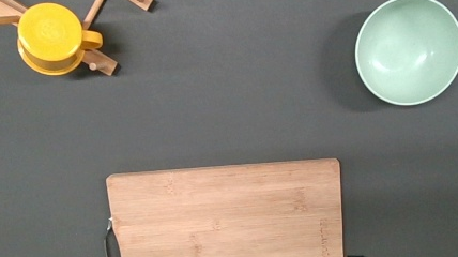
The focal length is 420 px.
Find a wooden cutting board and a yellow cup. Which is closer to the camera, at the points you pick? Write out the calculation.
Wooden cutting board: pixel (238, 242), depth ≈ 60.2 cm
Yellow cup: pixel (54, 41), depth ≈ 46.4 cm
Comparison: 46.4 < 60.2
Closer: yellow cup
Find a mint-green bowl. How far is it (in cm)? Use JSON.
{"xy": [409, 47], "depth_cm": 55.3}
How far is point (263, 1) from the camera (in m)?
0.557
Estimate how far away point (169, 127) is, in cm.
58.8
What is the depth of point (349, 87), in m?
0.577
